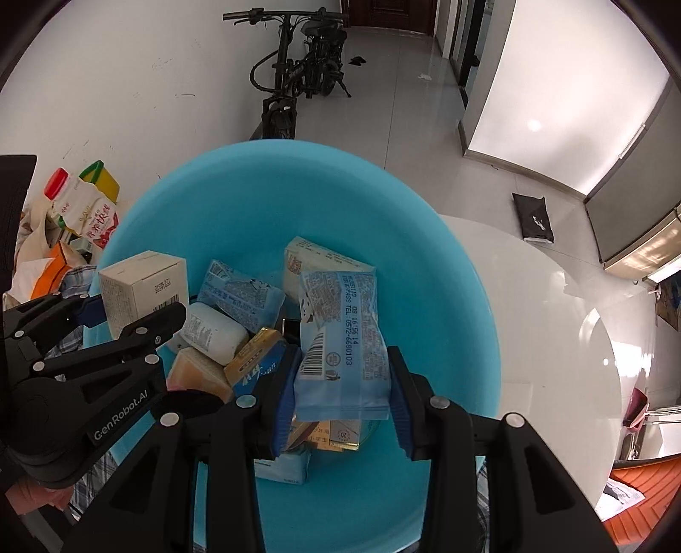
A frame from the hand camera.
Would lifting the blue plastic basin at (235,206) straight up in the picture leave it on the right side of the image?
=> No
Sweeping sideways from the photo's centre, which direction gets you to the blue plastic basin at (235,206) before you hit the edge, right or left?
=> Left
